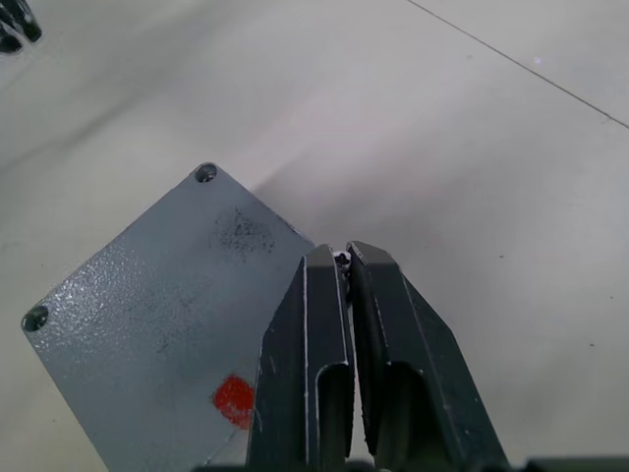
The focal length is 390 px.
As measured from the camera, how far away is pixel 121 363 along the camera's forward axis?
0.347 ft

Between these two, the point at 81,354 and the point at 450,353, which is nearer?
the point at 450,353

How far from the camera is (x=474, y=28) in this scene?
0.23 metres

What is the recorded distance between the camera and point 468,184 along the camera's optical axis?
0.577 feet

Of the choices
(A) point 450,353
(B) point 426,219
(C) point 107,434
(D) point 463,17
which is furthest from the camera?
(D) point 463,17

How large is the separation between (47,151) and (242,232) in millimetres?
185

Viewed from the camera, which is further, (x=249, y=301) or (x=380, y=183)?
(x=380, y=183)

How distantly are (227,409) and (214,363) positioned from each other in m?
0.01

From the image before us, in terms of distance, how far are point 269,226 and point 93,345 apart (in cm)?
6.1

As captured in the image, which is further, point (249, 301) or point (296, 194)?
point (296, 194)

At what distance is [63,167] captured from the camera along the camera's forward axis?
22.3 cm

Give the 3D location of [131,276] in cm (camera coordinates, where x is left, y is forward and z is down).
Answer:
(5.7, 11.8, 1.3)

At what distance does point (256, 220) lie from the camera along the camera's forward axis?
122mm

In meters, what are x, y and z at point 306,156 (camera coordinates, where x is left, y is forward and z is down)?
(0.004, 0.198, -0.040)

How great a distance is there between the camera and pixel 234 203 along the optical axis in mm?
126

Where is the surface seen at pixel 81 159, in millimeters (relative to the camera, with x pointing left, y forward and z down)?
(137, 223, -43)

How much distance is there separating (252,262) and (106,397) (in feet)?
0.17

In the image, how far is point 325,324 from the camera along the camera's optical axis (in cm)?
6.6

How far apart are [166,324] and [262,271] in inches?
1.22

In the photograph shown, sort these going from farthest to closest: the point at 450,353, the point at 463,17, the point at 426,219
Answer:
1. the point at 463,17
2. the point at 426,219
3. the point at 450,353

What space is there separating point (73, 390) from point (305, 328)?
0.262 ft

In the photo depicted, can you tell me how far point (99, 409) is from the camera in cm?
10.1

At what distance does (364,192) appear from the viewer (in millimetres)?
182
